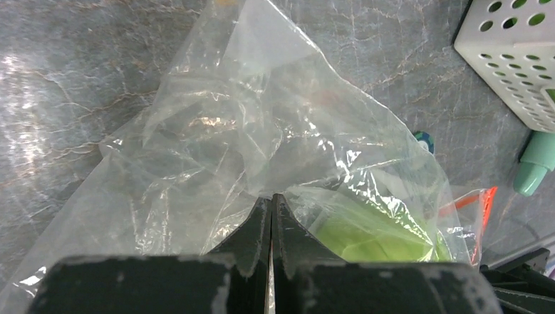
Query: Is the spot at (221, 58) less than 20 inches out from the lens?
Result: yes
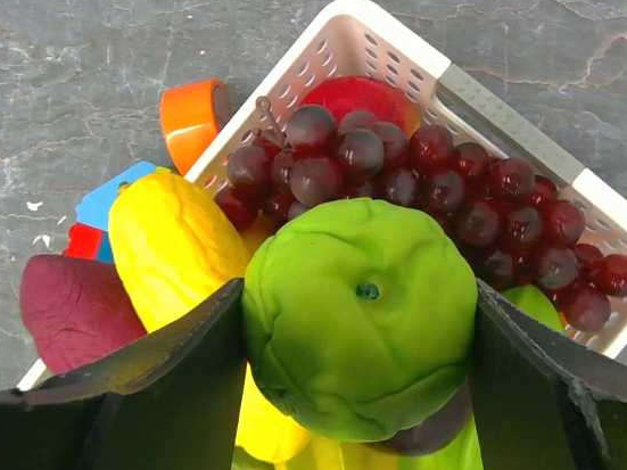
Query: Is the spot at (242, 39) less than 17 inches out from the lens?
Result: yes
